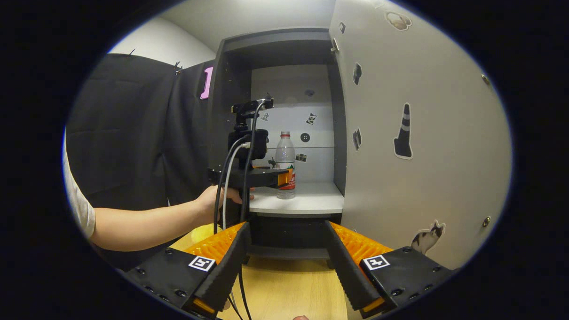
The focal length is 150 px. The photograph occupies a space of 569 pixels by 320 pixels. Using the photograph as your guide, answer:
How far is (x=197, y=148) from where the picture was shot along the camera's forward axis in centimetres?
68.6

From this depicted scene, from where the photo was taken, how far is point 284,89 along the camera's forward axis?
57.3cm

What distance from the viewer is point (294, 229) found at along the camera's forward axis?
53.9 cm

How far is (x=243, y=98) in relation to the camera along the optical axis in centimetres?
53.3

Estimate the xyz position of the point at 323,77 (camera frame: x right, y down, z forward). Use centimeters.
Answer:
(16.6, -40.8, 54.9)

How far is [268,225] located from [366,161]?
501 millimetres

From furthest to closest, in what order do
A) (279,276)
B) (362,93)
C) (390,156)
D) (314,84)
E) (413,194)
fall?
(314,84) → (279,276) → (362,93) → (390,156) → (413,194)

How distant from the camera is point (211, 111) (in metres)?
0.347

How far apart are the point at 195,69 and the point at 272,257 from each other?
3.700ft

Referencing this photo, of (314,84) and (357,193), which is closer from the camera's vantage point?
(357,193)

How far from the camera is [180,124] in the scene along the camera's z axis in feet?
2.196

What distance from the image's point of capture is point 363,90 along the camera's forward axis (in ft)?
0.679

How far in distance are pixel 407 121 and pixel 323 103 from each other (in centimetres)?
50.7

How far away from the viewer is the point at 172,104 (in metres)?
0.645

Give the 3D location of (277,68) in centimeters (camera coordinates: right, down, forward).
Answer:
(-3.4, -46.7, 56.1)

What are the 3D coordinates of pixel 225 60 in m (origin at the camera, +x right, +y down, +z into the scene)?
(-0.196, -0.378, 0.370)

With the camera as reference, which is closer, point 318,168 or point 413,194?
point 413,194

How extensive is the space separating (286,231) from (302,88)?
25.85 inches

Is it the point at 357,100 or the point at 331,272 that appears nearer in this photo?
the point at 357,100

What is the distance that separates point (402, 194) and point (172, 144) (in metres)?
0.947

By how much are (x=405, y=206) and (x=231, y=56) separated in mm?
637

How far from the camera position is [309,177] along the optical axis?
0.607m

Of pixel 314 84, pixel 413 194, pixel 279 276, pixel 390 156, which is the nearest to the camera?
pixel 413 194
